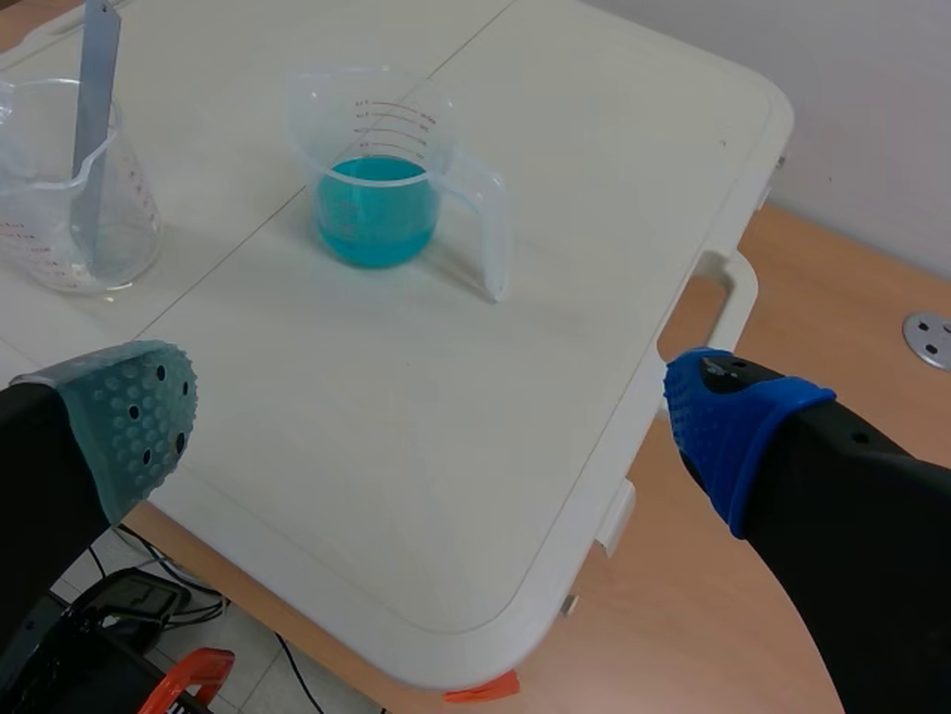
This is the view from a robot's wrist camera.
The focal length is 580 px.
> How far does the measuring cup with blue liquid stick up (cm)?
about 8.5 cm
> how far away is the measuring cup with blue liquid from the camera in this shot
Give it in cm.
about 37.3 cm
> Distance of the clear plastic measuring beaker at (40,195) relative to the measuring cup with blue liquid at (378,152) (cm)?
about 18.3 cm
